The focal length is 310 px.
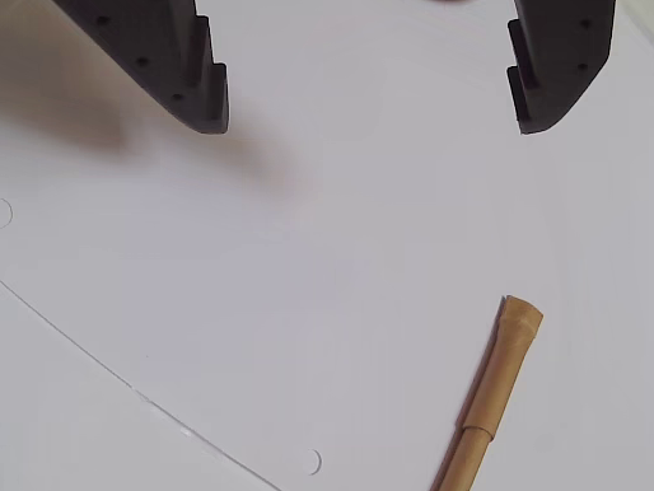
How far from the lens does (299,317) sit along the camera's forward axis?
151 mm

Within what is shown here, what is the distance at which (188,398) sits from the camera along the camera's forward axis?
0.397ft

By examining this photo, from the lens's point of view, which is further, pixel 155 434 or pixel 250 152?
pixel 250 152

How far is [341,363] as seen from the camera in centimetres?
15.2

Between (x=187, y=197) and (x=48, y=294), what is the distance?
6.3 centimetres

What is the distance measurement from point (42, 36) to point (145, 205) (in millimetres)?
88

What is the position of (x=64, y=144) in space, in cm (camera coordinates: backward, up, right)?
(-12.5, 4.2, -11.0)

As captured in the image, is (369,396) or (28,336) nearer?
(28,336)

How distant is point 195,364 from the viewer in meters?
0.125

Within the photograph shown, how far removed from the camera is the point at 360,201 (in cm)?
17.7

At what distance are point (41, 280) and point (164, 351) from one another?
0.052 meters

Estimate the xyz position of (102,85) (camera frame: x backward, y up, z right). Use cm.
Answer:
(-13.4, 7.2, -10.1)

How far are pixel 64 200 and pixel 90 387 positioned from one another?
73mm

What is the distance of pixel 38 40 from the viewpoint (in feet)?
0.417

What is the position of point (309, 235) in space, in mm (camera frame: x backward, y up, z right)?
(-161, 5, -9)

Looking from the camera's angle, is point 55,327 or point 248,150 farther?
point 248,150

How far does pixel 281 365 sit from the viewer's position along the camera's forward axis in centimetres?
14.2

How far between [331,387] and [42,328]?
11.6 cm

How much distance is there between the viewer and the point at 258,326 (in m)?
0.141

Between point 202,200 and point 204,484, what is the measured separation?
0.369 feet

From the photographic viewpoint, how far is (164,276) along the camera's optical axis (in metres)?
0.129
